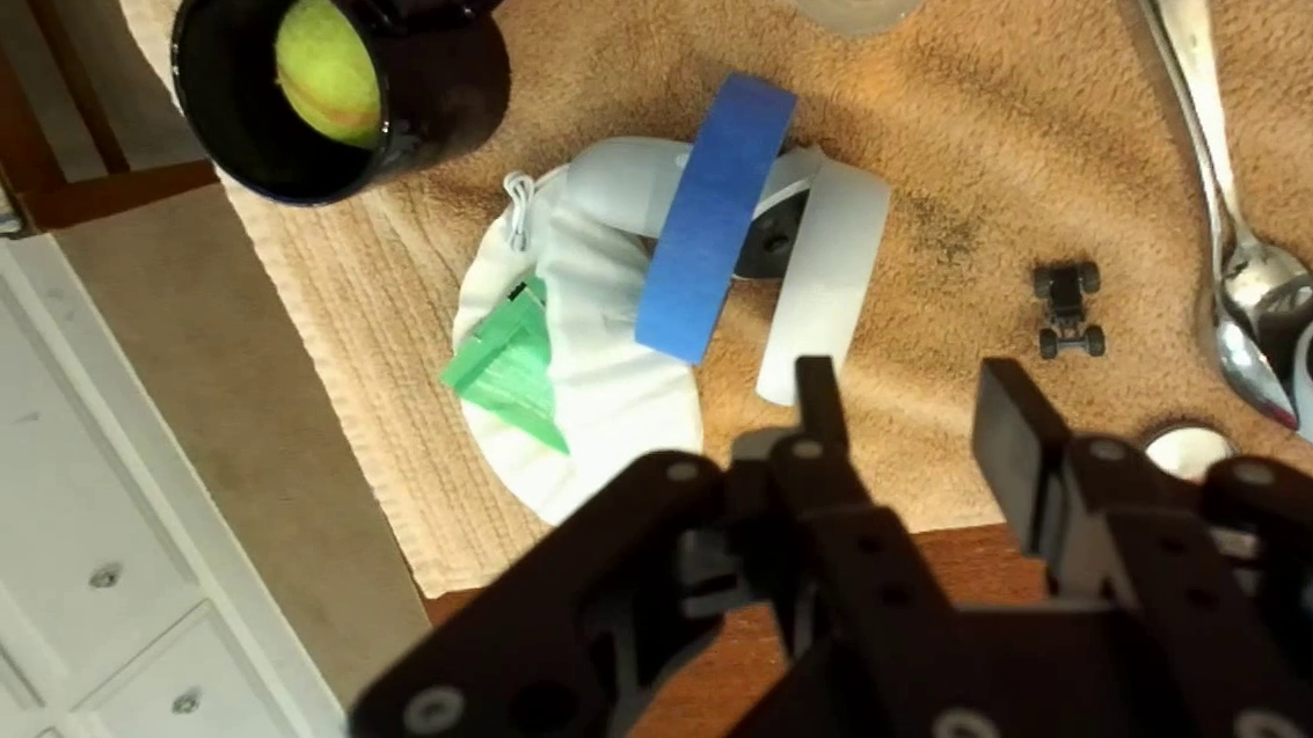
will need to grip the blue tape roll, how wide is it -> A gripper closing on the blue tape roll needs an opening of about 1.1 inches.
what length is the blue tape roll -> At full length, the blue tape roll measures close to 4.2 inches.
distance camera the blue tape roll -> The depth of the blue tape roll is 11.7 inches.
